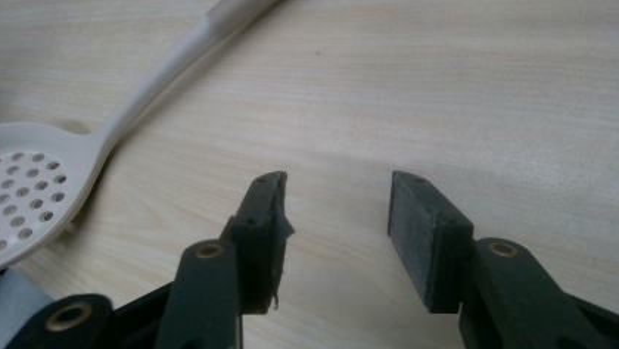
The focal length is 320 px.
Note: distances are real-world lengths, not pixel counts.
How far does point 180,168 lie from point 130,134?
1.93 inches

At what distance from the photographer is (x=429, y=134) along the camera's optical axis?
12.5 cm

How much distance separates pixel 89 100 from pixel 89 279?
0.11 m

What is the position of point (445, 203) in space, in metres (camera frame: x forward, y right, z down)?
(0.079, 0.034, 0.007)

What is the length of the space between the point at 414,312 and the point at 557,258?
0.05m

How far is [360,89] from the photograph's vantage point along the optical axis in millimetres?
139

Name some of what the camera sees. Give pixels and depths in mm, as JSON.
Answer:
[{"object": "spoon", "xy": [42, 187], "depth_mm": 198}]

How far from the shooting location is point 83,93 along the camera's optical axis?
0.21 m

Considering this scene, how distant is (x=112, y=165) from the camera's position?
0.18 meters

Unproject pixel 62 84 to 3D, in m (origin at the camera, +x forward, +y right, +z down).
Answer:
(0.222, -0.173, -0.063)

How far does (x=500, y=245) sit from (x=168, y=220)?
14.0 centimetres

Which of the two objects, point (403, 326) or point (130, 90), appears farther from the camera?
point (130, 90)

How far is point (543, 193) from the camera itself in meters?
0.11

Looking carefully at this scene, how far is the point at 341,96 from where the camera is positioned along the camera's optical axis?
0.462 ft

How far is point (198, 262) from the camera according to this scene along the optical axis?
6.7 centimetres

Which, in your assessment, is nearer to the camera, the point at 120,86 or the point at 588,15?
the point at 588,15

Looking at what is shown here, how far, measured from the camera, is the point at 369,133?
133 millimetres

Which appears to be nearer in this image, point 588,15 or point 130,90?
point 588,15
